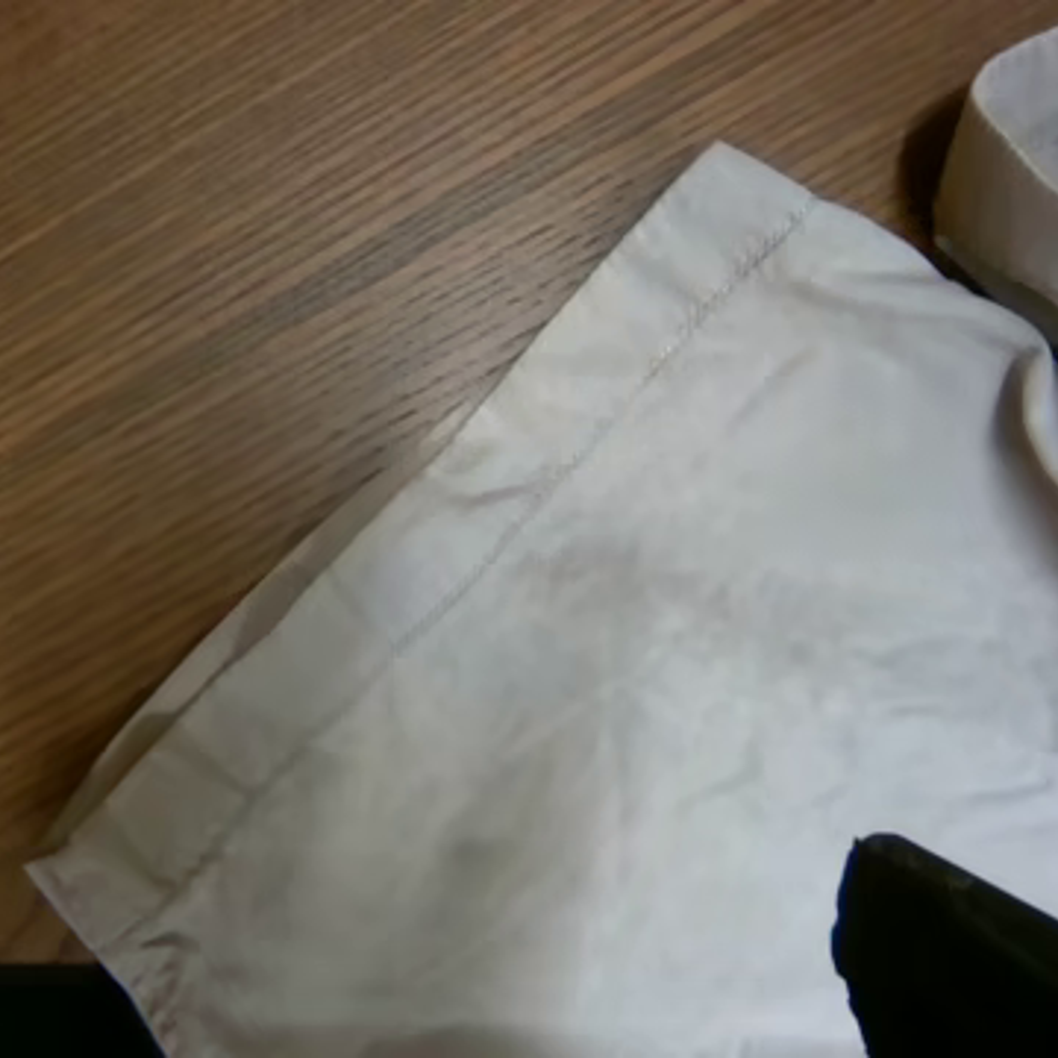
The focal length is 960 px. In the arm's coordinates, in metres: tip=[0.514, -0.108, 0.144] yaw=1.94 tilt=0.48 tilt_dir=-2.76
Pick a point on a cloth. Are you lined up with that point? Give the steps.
Cloth: at (777, 603)
Going straight down, the gripper lands at: (390, 675)
Offset right in the picture ≈ 0.098 m
Offset up in the picture ≈ 0.019 m
Picture right, in the arm's axes = (cos(yaw), sin(yaw)) = (cos(1.94), sin(1.94)) = (-0.361, 0.933)
Picture up, in the arm's axes = (-sin(yaw), cos(yaw)) = (-0.933, -0.361)
Move = offset right × picture right + offset up × picture up = 0.098 × (-0.361, 0.933) + 0.019 × (-0.933, -0.361) = (-0.053, 0.085) m
Target = tip + move = (0.514, -0.108) + (-0.053, 0.085) = (0.461, -0.023) m
Distance to move = √((-0.053)² + 0.085²) = 0.100 m
Lined up (within 0.02 m)? 0.100 ≥ 0.02, so no
